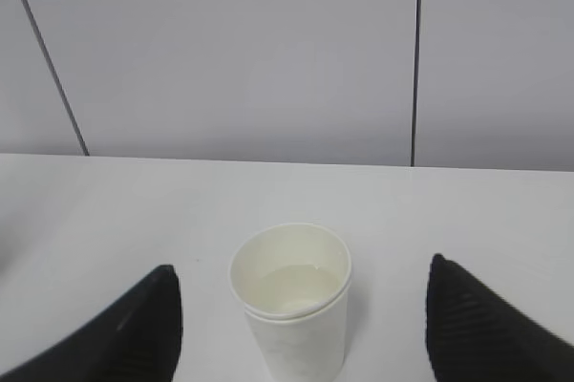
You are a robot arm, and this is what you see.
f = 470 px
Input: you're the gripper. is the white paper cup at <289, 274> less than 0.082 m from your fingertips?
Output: No
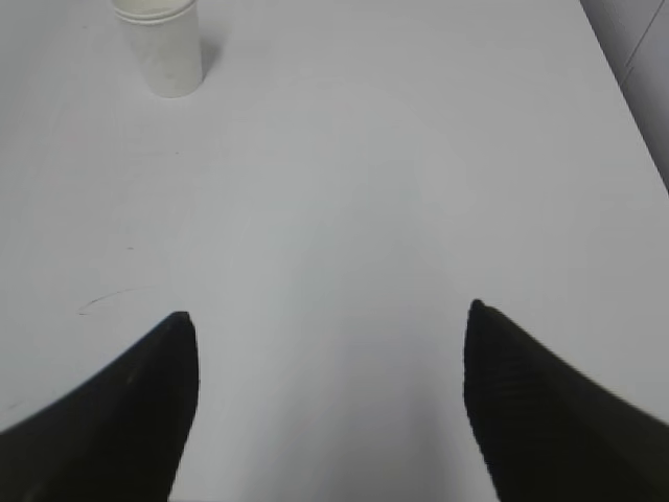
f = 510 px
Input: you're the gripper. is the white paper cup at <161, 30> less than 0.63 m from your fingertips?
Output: Yes
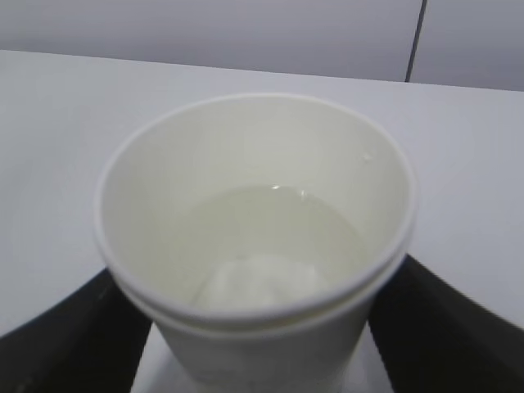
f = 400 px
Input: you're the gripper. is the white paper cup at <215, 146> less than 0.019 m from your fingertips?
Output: No
